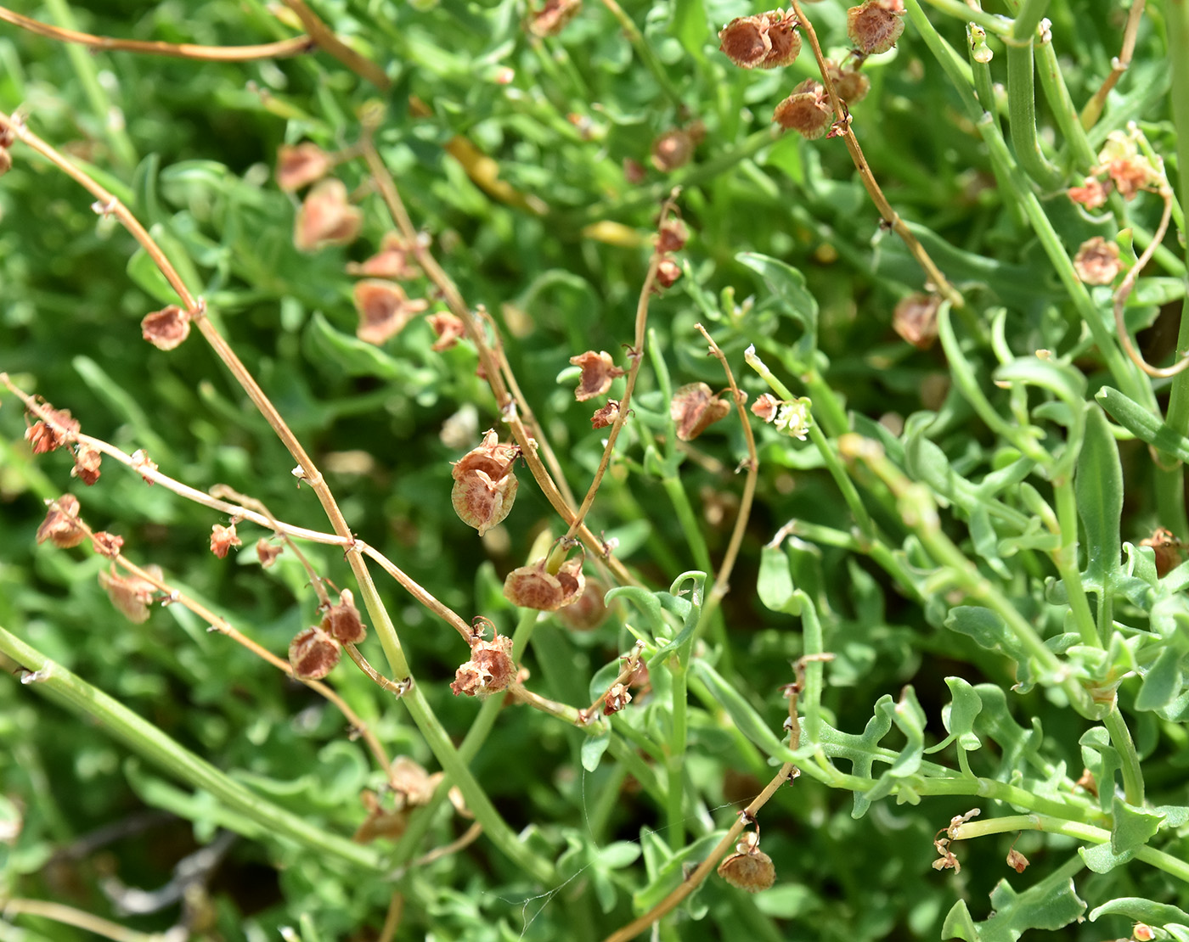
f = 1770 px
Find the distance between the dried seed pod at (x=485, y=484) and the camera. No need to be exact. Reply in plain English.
About 0.14m from the camera.
